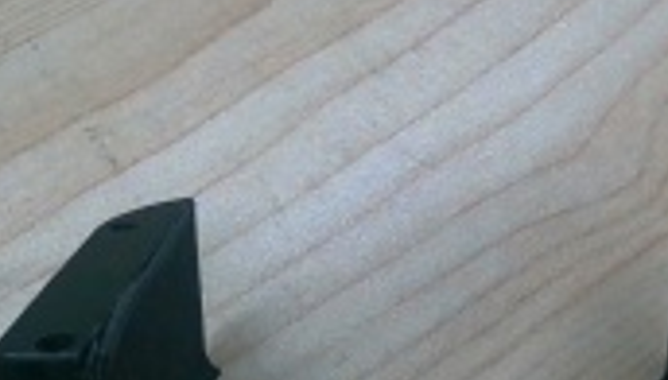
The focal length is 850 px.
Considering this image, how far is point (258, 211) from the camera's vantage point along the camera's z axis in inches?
4.86

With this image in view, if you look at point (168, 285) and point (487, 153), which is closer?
point (168, 285)

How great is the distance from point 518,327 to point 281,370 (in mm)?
33

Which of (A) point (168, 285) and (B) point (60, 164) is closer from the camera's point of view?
(A) point (168, 285)

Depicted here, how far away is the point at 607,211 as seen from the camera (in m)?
0.122

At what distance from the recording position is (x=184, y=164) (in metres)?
0.128

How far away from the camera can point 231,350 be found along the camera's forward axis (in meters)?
0.112

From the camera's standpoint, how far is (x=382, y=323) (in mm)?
114

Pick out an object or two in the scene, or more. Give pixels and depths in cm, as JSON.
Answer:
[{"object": "table", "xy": [328, 25], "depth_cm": 14.2}]

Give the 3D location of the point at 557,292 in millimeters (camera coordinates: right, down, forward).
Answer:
(31, 14, 115)

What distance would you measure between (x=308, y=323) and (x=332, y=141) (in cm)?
3.0

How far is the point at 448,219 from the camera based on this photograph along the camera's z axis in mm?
122

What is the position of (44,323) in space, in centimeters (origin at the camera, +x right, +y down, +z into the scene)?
(-2.4, 1.1, 7.2)

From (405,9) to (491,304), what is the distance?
0.179ft

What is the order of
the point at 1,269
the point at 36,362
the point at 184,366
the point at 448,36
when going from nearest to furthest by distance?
the point at 36,362 → the point at 184,366 → the point at 1,269 → the point at 448,36

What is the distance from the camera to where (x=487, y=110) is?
0.433 ft

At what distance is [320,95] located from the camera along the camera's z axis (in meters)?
0.134

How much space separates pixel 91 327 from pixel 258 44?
7.8 centimetres
